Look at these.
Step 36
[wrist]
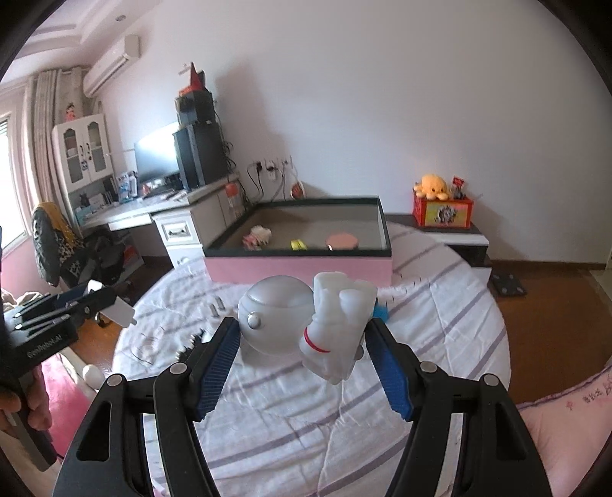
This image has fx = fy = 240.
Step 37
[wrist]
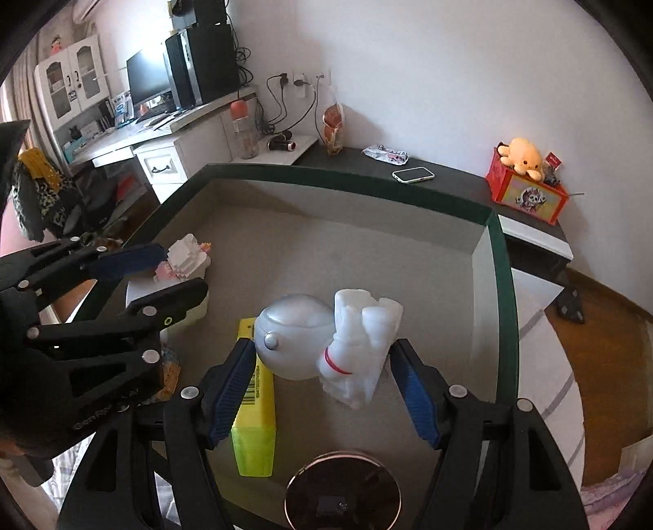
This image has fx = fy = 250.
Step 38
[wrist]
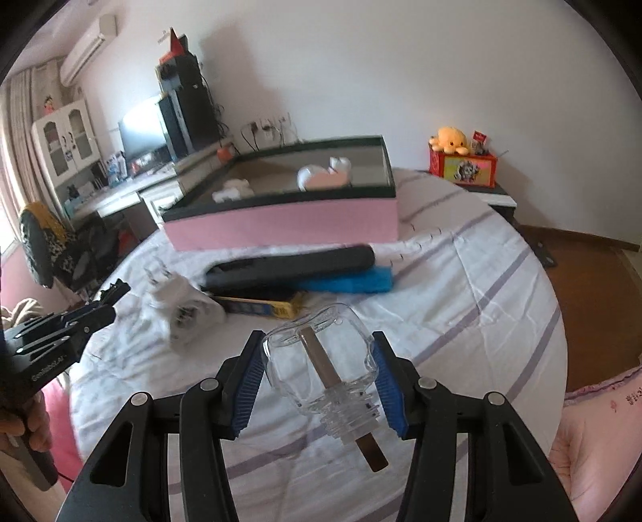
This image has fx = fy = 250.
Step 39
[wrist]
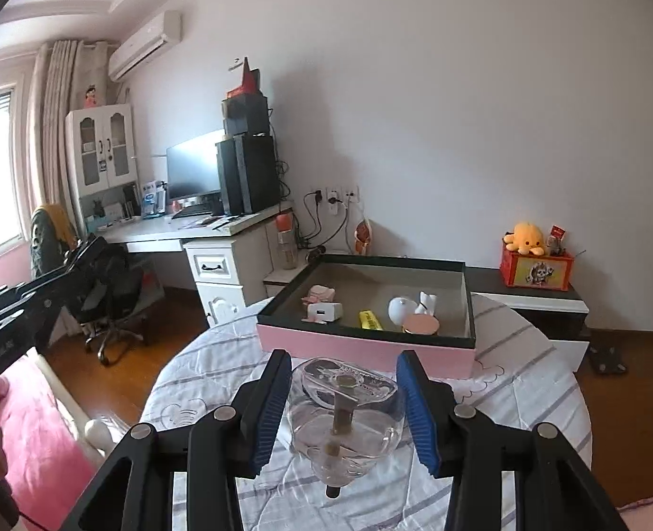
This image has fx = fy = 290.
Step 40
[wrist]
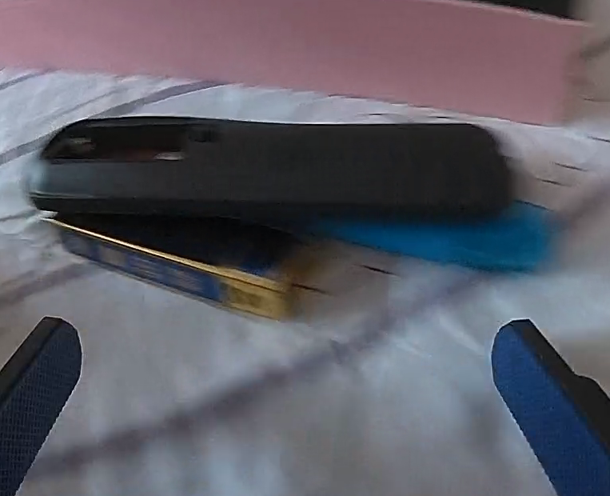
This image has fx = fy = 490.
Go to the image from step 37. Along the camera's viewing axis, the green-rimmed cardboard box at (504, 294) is 12 centimetres out.
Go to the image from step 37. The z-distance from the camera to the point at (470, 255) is 20 centimetres.
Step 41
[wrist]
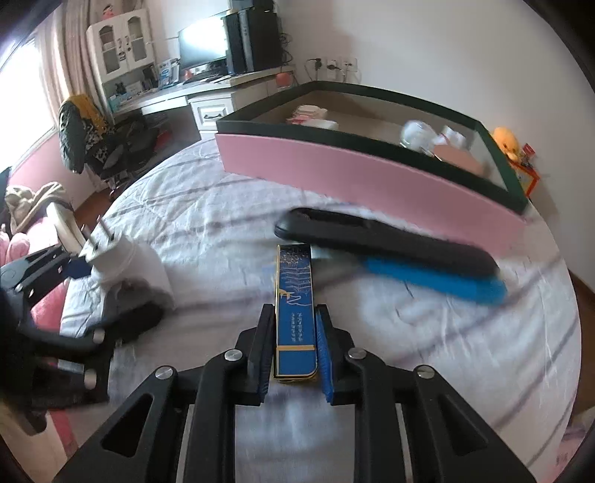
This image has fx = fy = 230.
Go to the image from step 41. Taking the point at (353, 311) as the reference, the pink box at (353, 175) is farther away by 4 centimetres.
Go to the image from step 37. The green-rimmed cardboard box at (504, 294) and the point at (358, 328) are 10 centimetres apart.
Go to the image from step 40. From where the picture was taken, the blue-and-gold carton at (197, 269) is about 12 centimetres away.
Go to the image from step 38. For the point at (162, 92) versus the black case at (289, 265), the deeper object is the point at (162, 92).
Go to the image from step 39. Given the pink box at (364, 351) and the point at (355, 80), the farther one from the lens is the point at (355, 80).
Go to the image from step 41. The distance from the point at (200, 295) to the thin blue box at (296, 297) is 6 centimetres.
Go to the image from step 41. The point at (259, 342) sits 9 centimetres from the camera.
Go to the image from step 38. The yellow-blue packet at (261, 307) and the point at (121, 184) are 190 centimetres apart.
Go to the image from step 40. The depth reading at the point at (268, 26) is 16 centimetres.
